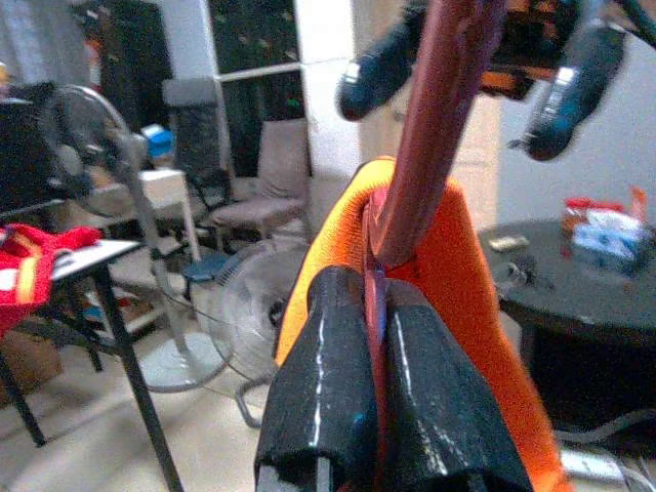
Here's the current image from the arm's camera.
Estimate depth: point (535, 36).

Roughly 18.7cm

Estimate depth: point (91, 140).

Roughly 122.2cm

Estimate depth: point (372, 366).

Roughly 7.1cm

Estimate depth: point (396, 320).

Roughly 7.4cm

Estimate depth: point (438, 90).

Roughly 6.1cm

Estimate depth: point (370, 80).

Roughly 18.5cm

